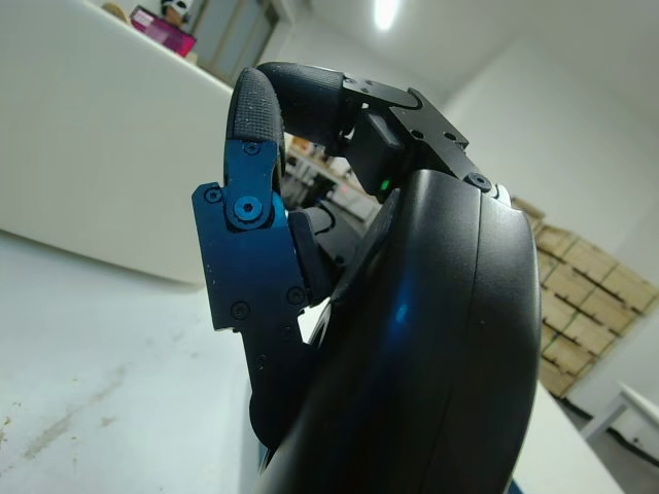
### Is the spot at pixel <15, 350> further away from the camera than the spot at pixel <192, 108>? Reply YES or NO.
NO

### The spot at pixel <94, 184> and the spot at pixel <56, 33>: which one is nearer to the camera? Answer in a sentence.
Between the spot at pixel <56, 33> and the spot at pixel <94, 184>, the nearer to the camera turns out to be the spot at pixel <56, 33>.

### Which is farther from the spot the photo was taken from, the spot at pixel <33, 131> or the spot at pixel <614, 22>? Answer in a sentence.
In terms of distance to the camera, between the spot at pixel <33, 131> and the spot at pixel <614, 22> the larger belongs to the spot at pixel <614, 22>.

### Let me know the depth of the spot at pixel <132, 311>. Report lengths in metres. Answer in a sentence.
From where the picture was taken, the spot at pixel <132, 311> is about 0.211m away.

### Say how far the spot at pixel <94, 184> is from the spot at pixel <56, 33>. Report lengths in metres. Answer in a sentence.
From the spot at pixel <94, 184> to the spot at pixel <56, 33> it is 0.090m.

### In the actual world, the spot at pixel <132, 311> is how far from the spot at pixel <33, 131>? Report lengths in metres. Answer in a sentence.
As the crow flies, the spot at pixel <132, 311> to the spot at pixel <33, 131> is 0.129m.

